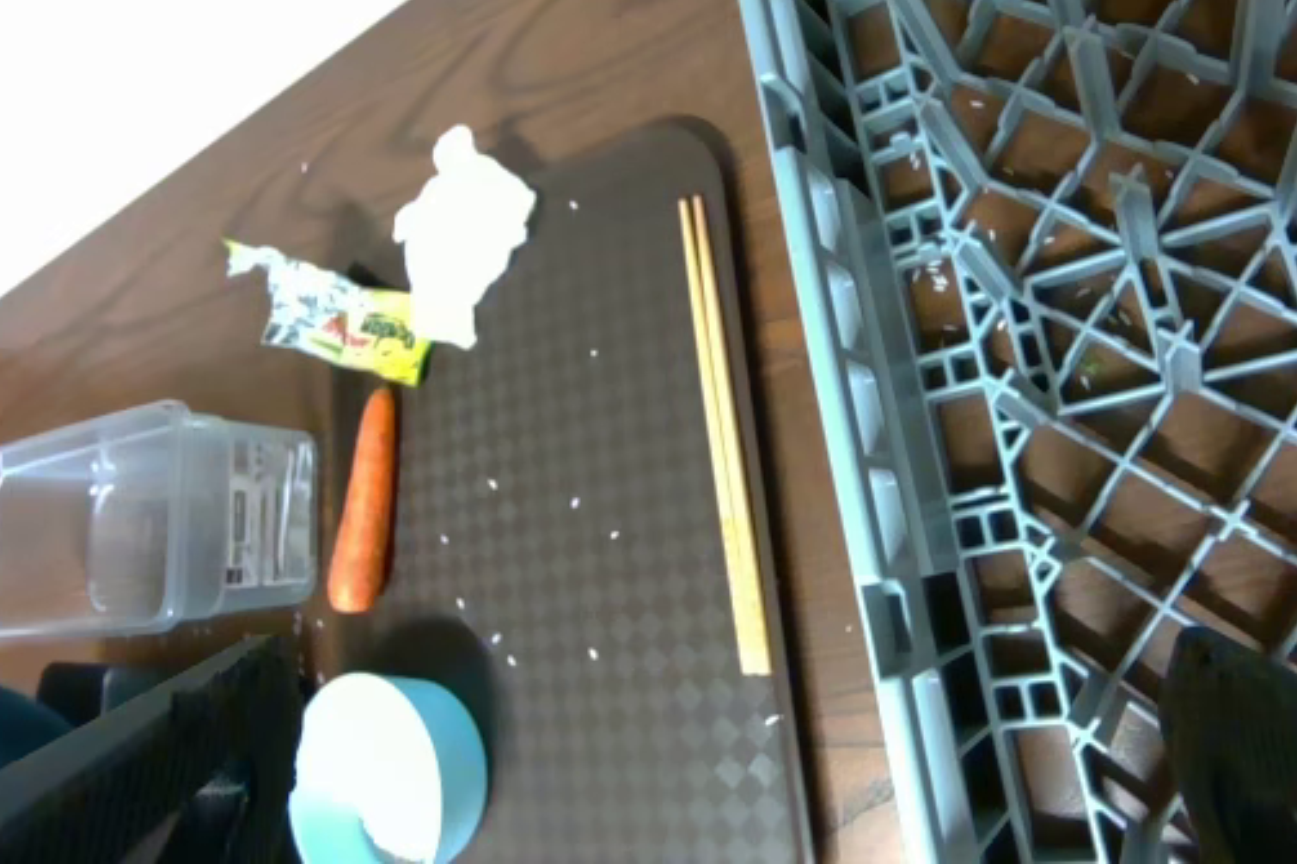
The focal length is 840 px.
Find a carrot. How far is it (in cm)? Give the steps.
Pixel: (370, 499)
Edge pixels: (350, 611), (385, 387)
Apparent size = sqrt((385 - 350)^2 + (611 - 387)^2) = 227 px
True size: about 13.6 cm
Depth = focal length * true size / apparent size = 840 * 13.6 / 227 = 50.3 cm
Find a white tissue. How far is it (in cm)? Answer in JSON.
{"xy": [462, 228], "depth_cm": 49.0}
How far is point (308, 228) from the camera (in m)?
0.604
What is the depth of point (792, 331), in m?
0.406
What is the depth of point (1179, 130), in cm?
32.9
